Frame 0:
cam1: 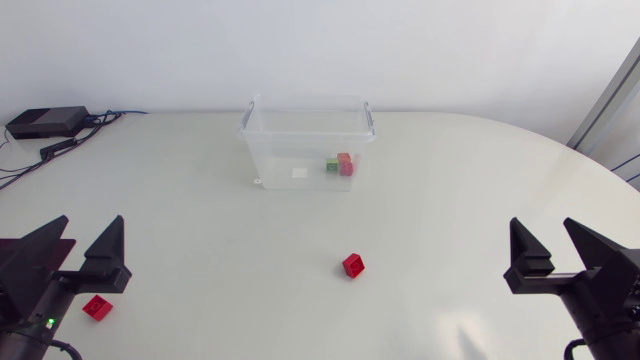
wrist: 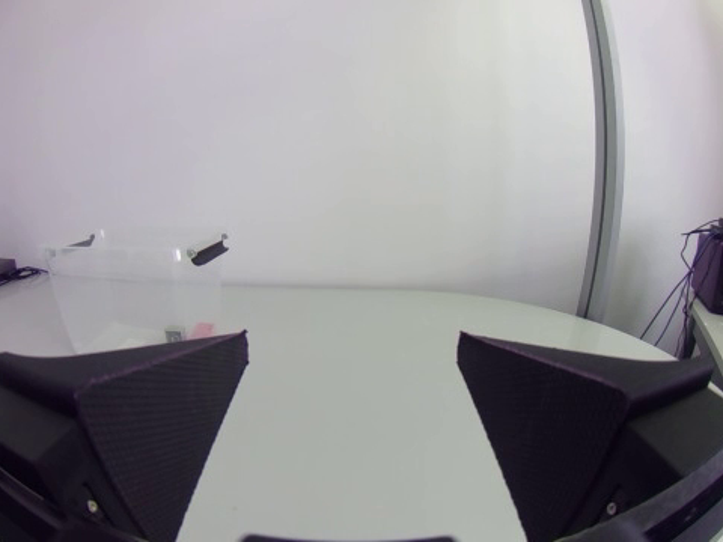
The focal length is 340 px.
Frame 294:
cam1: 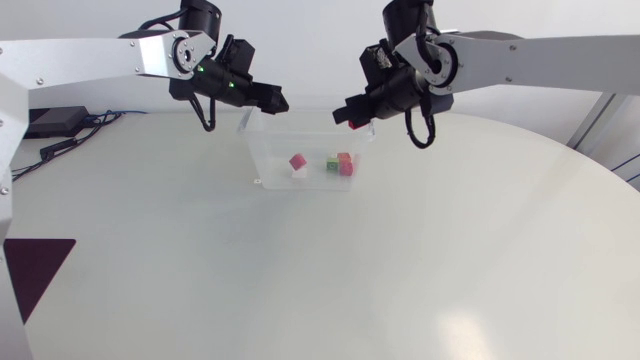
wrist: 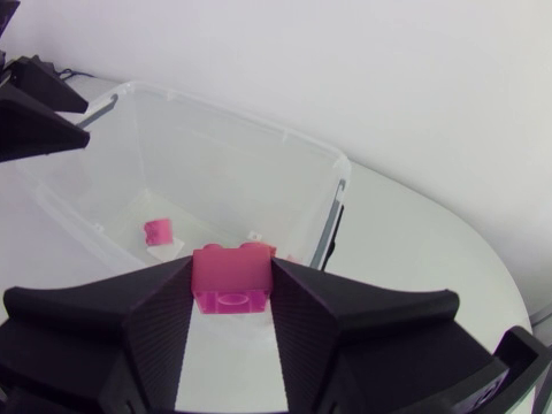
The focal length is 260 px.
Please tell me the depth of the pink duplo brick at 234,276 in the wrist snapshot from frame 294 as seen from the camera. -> 4.0 inches
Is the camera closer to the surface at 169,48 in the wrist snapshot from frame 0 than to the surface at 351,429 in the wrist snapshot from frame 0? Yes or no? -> No
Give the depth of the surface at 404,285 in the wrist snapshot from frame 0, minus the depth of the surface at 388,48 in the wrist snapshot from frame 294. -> 18.9 inches
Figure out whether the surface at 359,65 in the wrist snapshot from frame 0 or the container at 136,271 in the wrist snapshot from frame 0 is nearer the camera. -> The container at 136,271 in the wrist snapshot from frame 0
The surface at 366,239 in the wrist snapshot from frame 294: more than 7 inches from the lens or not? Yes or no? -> Yes
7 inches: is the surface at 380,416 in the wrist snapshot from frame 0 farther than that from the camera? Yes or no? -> Yes
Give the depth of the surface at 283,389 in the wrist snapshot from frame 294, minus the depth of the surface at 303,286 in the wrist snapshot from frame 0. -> -22.4 inches
